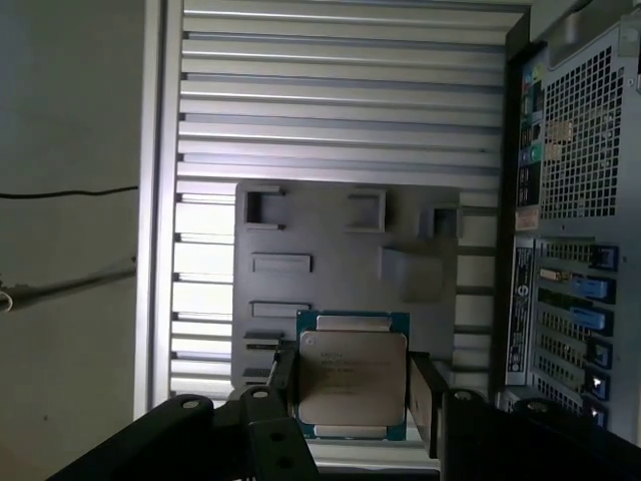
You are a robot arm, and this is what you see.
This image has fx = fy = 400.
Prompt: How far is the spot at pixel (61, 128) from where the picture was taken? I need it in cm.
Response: 122.4 centimeters.

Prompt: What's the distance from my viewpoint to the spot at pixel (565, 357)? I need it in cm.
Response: 31.7 centimeters.

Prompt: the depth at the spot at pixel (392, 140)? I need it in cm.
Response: 38.8 centimeters.

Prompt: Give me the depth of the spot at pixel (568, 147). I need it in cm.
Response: 29.6 centimeters.

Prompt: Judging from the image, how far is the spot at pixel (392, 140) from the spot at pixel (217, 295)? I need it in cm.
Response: 23.0 centimeters.

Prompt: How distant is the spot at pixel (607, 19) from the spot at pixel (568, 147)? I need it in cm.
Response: 8.4 centimeters.

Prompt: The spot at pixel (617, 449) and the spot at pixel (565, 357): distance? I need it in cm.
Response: 27.1 centimeters.

